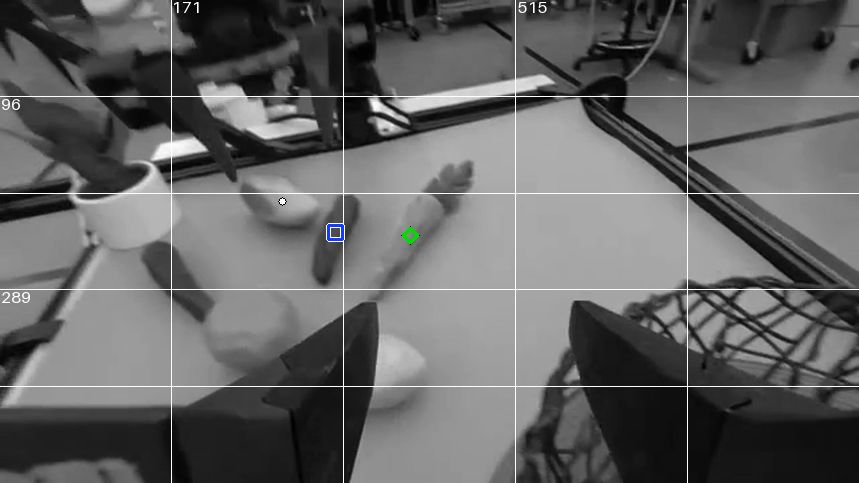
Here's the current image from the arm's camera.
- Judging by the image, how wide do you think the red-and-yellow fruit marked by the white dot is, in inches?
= 2.3
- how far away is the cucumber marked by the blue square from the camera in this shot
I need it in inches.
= 18.9
